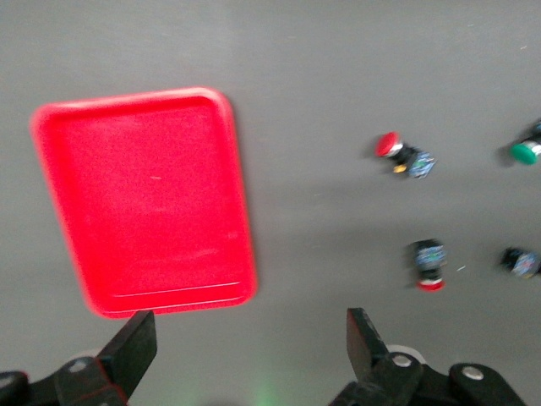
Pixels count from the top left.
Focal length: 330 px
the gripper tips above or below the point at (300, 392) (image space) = Above.
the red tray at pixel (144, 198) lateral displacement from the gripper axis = 18.5 centimetres left.
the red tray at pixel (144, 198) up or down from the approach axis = Up.
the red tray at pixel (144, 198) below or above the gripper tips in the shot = Above.
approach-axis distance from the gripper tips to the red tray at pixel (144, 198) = 33.4 centimetres.
